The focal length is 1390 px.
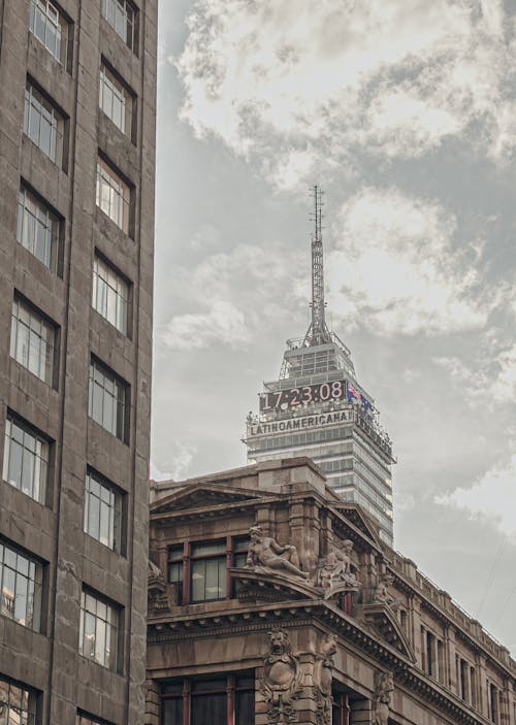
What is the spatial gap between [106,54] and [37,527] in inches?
807

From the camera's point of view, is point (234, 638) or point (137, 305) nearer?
point (137, 305)

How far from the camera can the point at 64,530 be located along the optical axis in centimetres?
4547

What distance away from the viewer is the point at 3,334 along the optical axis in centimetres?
4375

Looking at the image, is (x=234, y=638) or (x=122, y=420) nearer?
(x=122, y=420)

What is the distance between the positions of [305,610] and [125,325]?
1955cm

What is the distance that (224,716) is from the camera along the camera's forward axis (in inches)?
2645

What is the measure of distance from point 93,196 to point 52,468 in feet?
36.8

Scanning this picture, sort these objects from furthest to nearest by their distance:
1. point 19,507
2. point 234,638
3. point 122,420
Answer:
1. point 234,638
2. point 122,420
3. point 19,507

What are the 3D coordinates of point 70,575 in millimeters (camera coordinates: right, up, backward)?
(-6128, -6989, -45375)

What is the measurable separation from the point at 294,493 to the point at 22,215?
27964 mm

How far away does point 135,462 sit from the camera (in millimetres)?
51406

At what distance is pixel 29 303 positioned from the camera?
46.1 meters

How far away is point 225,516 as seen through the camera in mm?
72000

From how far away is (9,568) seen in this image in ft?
140

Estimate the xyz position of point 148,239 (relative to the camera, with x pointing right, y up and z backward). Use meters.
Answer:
(-4.42, 4.93, -55.72)

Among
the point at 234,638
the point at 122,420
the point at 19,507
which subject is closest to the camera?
the point at 19,507

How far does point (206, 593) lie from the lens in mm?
70688

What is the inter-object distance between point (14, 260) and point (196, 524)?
30146 mm

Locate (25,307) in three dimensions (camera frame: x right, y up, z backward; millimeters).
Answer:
(-7740, 1819, -46125)

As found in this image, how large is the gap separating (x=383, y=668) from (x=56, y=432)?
33367mm

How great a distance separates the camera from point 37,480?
4512 cm

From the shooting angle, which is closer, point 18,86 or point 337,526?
point 18,86
